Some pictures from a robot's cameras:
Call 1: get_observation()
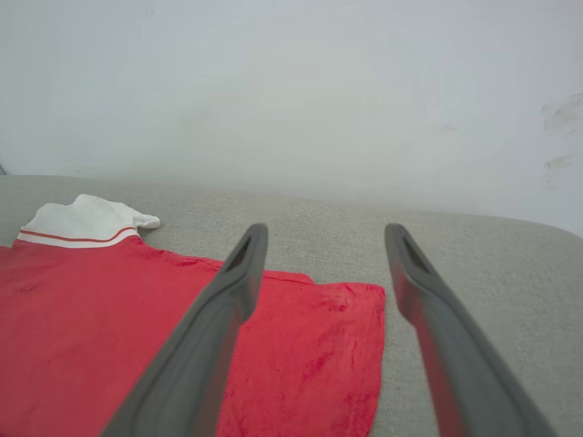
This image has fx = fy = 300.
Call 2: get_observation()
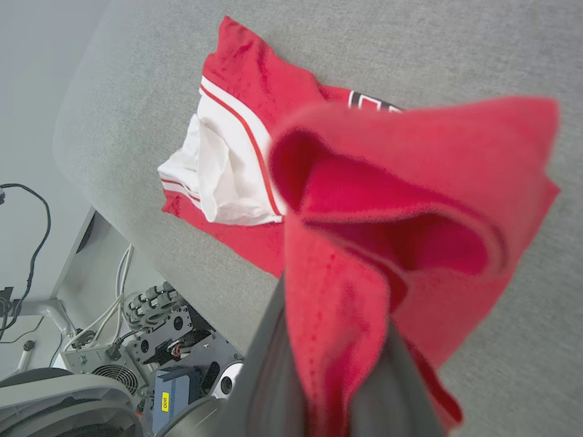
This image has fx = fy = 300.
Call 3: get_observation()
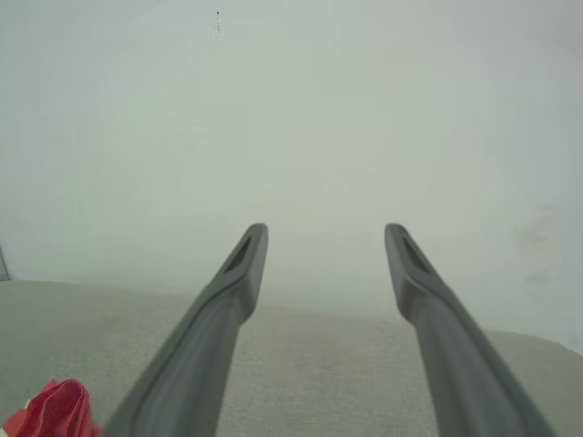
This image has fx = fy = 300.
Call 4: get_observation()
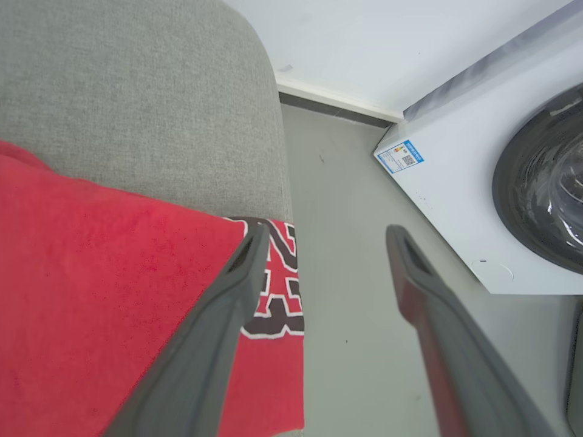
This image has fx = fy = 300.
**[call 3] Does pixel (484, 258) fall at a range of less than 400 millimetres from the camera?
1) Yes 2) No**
2)

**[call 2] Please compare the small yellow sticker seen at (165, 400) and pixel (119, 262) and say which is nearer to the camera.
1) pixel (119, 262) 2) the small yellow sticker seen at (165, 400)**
2)

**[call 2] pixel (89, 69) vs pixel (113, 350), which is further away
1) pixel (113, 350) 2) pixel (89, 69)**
1)

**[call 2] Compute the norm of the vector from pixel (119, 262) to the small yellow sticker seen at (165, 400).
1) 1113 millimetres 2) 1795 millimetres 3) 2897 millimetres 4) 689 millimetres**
4)

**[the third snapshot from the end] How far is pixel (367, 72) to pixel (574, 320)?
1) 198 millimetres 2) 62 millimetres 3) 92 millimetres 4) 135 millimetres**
1)

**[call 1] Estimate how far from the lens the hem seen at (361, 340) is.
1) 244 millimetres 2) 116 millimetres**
1)

